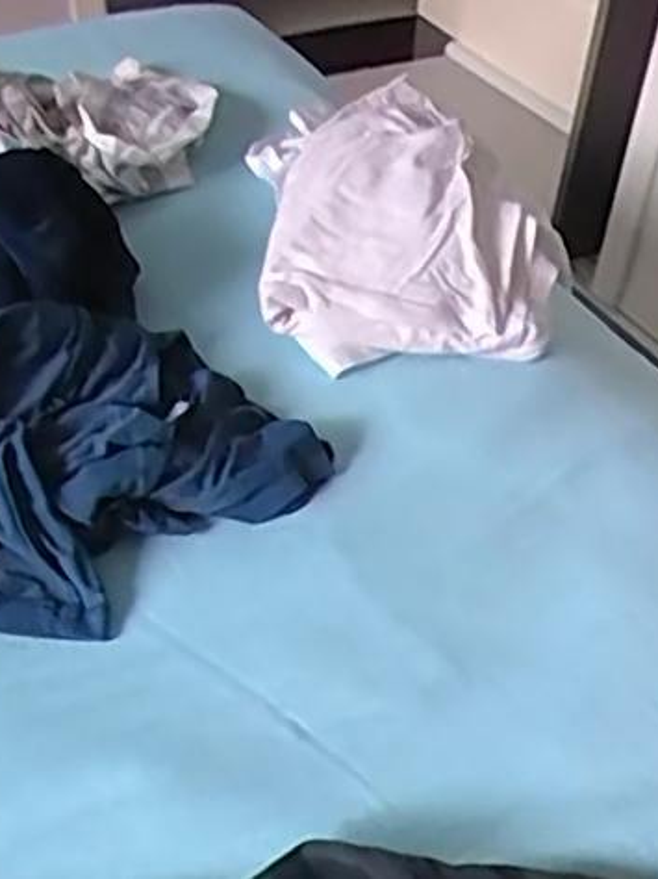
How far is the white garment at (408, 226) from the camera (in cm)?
72.4
